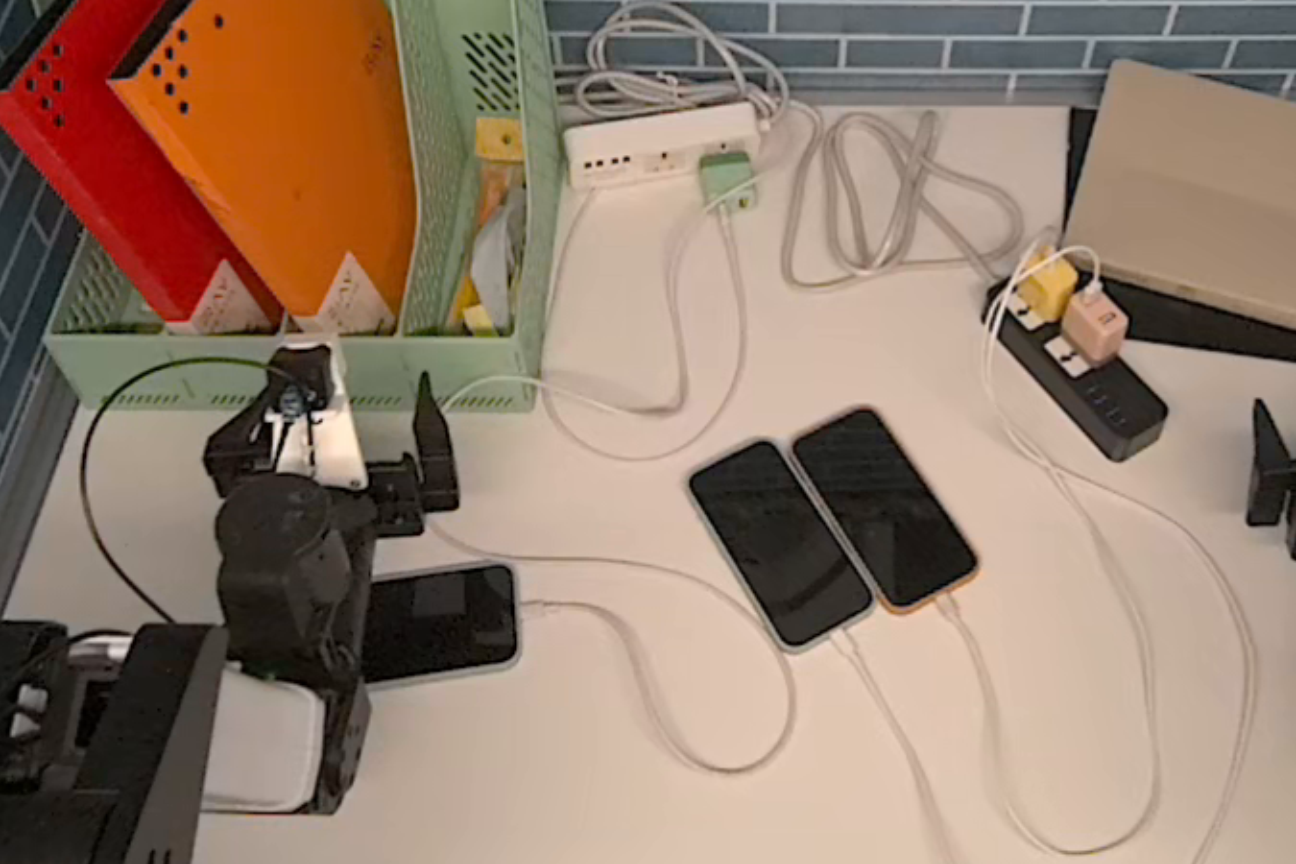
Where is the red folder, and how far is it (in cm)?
(64, 96), 84.0 cm
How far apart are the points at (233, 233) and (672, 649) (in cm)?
39.3
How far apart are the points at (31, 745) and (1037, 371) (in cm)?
71.6
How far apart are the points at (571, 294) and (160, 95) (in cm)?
36.7
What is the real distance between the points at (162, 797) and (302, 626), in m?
0.24
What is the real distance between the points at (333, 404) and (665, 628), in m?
0.28
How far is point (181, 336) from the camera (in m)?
0.97
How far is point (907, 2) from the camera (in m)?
1.19
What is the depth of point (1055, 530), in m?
0.98
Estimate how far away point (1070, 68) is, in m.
1.25
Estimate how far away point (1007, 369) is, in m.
1.07
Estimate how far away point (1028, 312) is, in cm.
105.9
